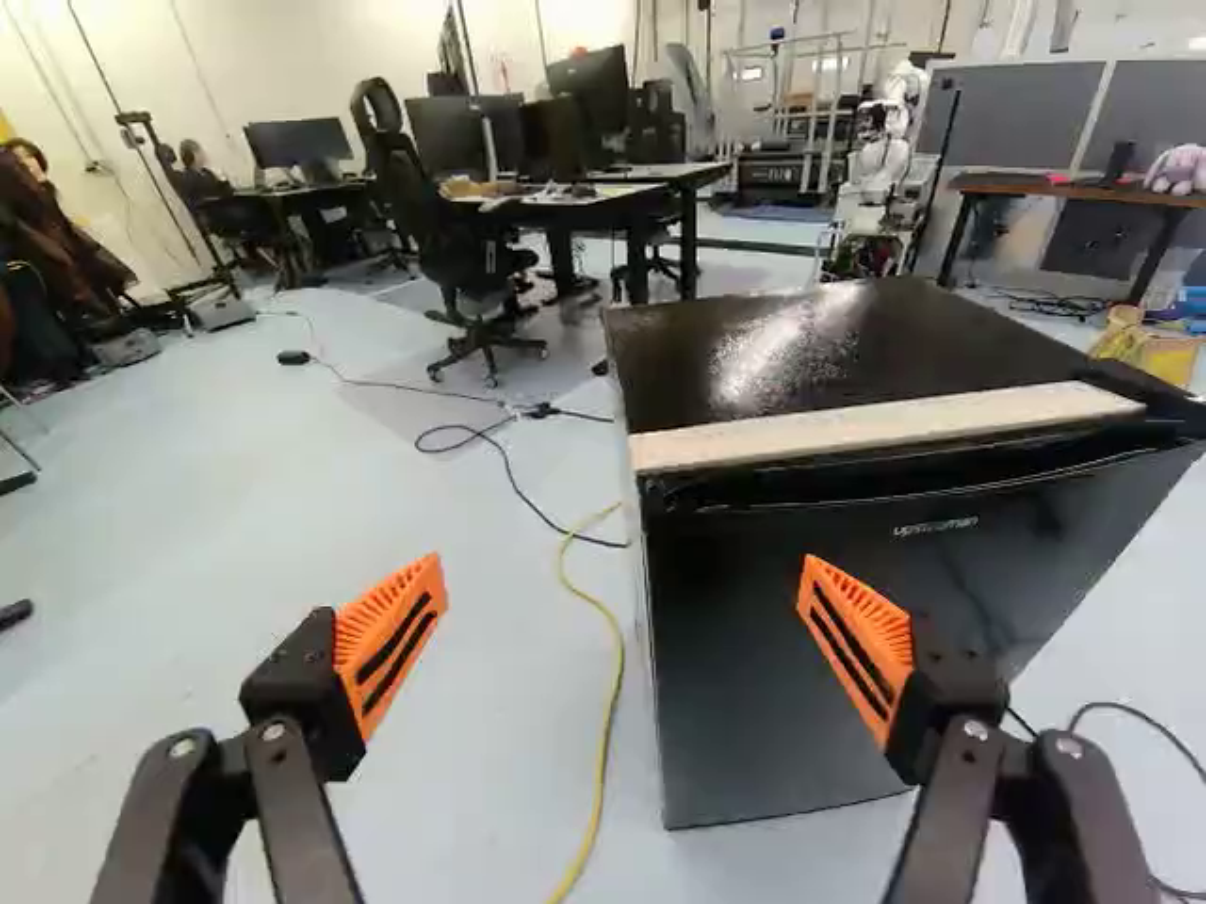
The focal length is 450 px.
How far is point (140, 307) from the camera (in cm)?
328.4
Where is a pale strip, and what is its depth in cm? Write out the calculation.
Location: (884, 424)
Edge pixels: (629, 456), (1119, 397)
Size in pixels = √((1119 - 629)² + (456 - 397)²) = 494 px
Real size ≈ 42.1 cm
Distance = focal length · real size / size in pixels = 450 · 42.1 / 494 = 38.4 cm
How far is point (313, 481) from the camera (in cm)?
173.8
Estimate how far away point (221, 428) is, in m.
2.170
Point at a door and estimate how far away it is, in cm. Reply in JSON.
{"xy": [792, 643], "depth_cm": 45.2}
